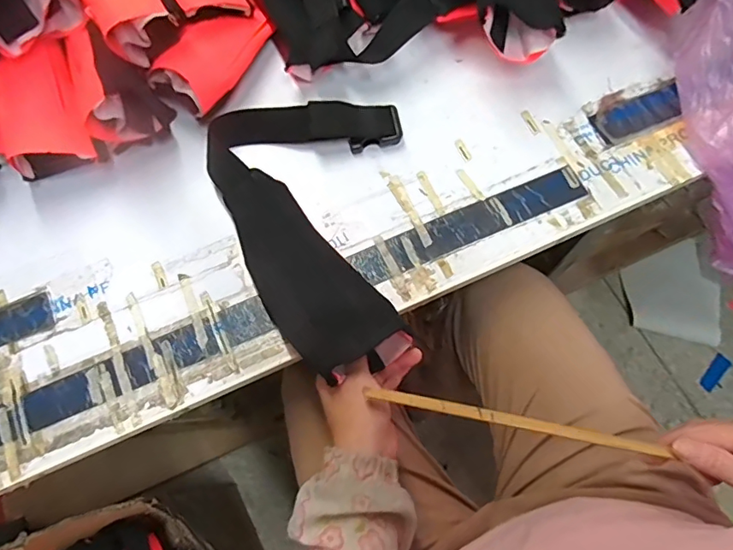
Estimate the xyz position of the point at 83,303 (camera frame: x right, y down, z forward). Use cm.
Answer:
(-28.3, 2.9, 48.3)

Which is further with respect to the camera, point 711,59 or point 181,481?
point 181,481

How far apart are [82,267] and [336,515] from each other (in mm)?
351

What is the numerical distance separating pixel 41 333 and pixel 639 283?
1.197 m

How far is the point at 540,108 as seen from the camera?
0.572 metres

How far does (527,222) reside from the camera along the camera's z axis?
524 mm

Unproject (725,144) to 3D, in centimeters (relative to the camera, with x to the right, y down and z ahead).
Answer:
(34.7, -12.6, 52.3)

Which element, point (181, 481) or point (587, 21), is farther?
point (181, 481)

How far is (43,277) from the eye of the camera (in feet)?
1.609

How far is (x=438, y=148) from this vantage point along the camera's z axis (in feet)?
1.828

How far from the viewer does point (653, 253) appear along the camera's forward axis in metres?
1.154

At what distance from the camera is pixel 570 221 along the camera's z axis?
52.6cm

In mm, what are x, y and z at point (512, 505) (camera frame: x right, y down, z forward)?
(143, 228, 497)

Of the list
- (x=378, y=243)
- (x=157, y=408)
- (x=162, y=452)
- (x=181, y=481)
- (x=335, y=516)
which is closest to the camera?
(x=335, y=516)

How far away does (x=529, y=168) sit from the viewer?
549 millimetres

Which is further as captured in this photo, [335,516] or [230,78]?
[230,78]

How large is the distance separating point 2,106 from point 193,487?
819mm

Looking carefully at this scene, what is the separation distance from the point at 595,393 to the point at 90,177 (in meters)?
0.593

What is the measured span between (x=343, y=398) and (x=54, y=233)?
35.2 cm

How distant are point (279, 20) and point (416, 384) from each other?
605mm

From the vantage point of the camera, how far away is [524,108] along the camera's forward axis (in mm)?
571

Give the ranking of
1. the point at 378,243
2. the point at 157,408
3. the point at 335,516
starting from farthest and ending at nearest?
the point at 378,243, the point at 157,408, the point at 335,516

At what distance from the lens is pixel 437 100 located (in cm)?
57.4
